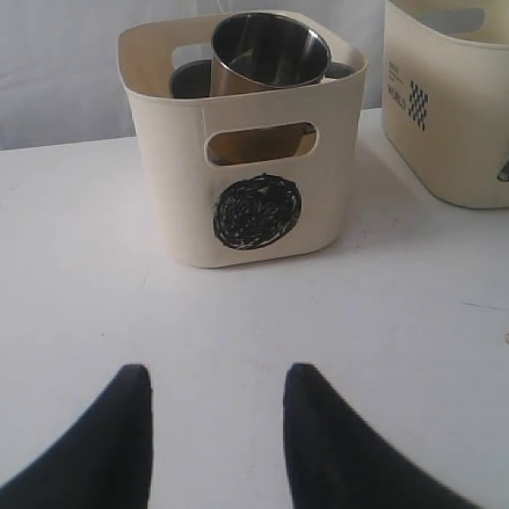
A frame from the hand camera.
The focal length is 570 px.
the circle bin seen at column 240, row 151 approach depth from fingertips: 30.1 centimeters.
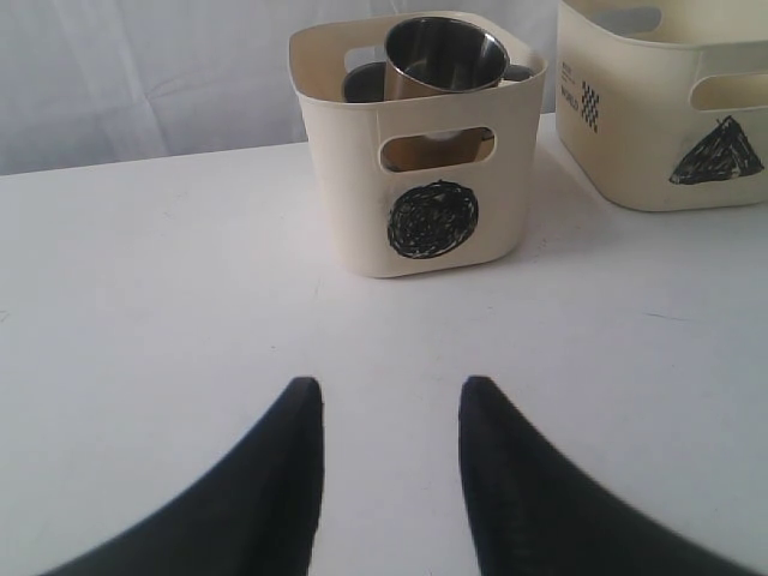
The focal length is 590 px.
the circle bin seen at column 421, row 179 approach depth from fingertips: 33.5 centimeters.
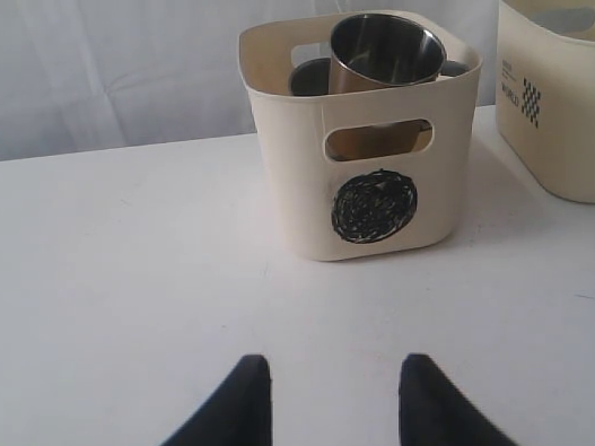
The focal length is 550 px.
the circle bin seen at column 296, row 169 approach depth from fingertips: 33.6 centimeters.
